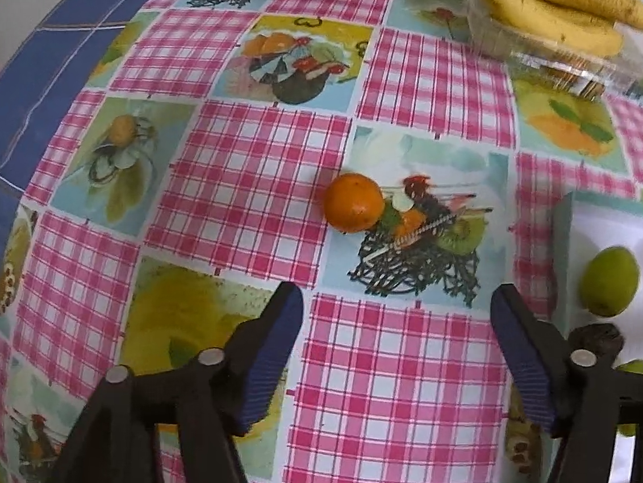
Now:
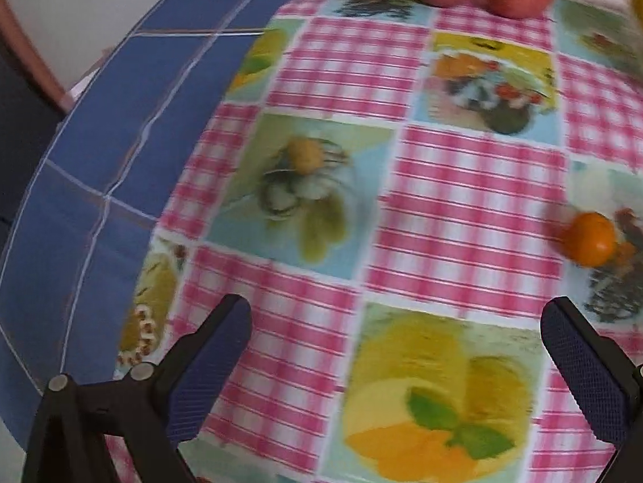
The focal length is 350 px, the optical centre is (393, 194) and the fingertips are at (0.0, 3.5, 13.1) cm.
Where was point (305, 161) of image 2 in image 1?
[117, 135]
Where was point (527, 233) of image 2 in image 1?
[292, 197]
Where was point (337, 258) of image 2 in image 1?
[130, 218]
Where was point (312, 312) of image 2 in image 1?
[108, 264]
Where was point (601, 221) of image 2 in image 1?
[357, 181]
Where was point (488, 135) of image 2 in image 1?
[273, 105]
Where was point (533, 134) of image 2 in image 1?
[321, 102]
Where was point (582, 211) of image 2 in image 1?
[345, 174]
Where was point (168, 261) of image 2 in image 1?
[26, 225]
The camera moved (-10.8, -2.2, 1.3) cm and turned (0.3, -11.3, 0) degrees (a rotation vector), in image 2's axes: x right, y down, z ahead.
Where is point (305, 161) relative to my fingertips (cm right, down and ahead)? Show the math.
In image 1: (117, 135)
Lens distortion: too large to triangulate
Depth by eye ≈ 22.6 cm
Right of the camera = (x − centre x) × depth ÷ focal length = (305 − 393) × 22.6 ÷ 350 = -5.7 cm
Down from the camera = (y − centre y) × depth ÷ focal length = (161 − 194) × 22.6 ÷ 350 = -2.1 cm
From the fingertips = (right, down, depth) − fingertips = (-5.7, -2.1, 22.6) − (0.0, 3.5, 13.1) = (-5.7, -5.6, 9.5) cm
Between the fingers? no
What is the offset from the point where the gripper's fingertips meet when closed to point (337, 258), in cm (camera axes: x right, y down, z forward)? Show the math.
In image 1: (130, 218)
Lens distortion: too large to triangulate
Depth by eye ≈ 21.3 cm
Right of the camera = (x − centre x) × depth ÷ focal length = (337 − 393) × 21.3 ÷ 350 = -3.4 cm
Down from the camera = (y − centre y) × depth ÷ focal length = (258 − 194) × 21.3 ÷ 350 = 3.9 cm
From the fingertips = (right, down, depth) − fingertips = (-3.4, 3.9, 21.3) − (0.0, 3.5, 13.1) = (-3.4, 0.4, 8.2) cm
Between the fingers? no
